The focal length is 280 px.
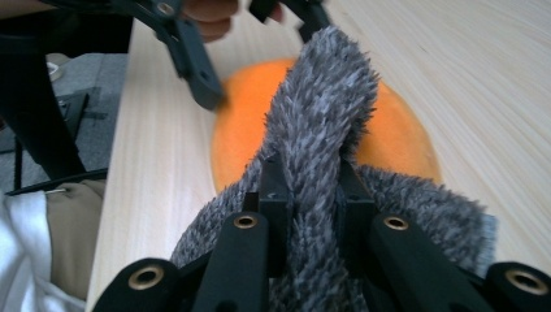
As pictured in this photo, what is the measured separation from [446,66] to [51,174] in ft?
1.925

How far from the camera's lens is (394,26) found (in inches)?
14.44

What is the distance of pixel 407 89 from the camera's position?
11.37 inches

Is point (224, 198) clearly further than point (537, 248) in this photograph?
No

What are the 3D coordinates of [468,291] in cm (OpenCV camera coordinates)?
(3.2, 2.3, 4.7)

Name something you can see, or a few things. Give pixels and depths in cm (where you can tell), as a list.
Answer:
- round orange soft ball [241, 130]
- grey fuzzy cloth [325, 91]: 8.9 cm

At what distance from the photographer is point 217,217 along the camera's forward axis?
91 millimetres

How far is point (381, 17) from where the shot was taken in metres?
0.382

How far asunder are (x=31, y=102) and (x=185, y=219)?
0.310m

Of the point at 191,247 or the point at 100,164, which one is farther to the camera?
the point at 100,164

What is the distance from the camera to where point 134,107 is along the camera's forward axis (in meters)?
0.280

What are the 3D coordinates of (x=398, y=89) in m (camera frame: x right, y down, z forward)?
(0.126, -0.069, 0.289)

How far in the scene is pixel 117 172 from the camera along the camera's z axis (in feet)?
0.758

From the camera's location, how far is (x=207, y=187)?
0.220 metres

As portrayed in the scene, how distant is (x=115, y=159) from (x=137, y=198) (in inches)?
1.91

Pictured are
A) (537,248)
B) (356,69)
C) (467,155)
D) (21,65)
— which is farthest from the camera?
(21,65)

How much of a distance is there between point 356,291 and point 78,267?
11.63 inches

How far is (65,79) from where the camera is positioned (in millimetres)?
1404
